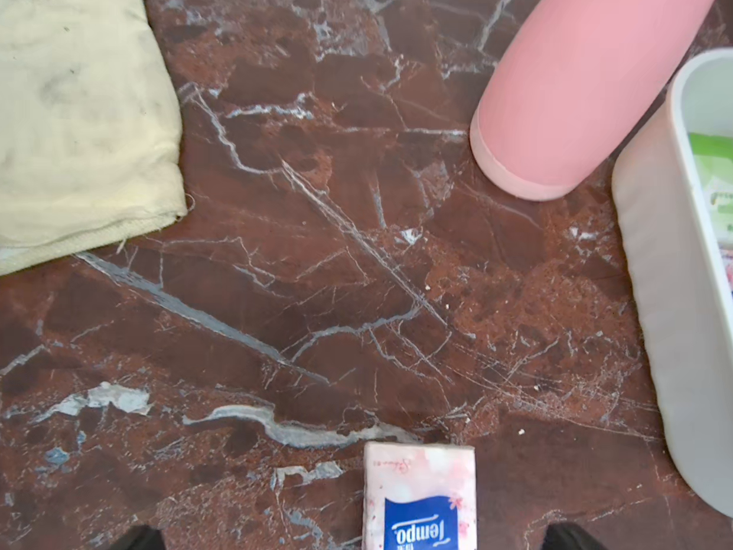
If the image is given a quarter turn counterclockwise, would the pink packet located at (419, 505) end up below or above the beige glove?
above
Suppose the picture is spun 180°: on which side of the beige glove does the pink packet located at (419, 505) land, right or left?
left
